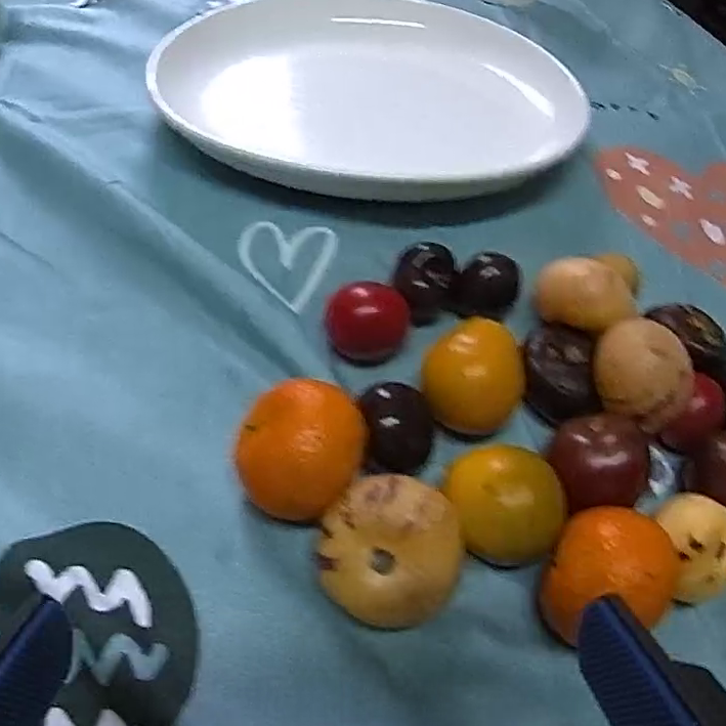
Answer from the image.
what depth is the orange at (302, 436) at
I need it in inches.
7.3 inches.
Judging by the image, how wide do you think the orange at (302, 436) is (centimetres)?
3.9 centimetres.
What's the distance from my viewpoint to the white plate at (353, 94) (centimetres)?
34.3 centimetres.
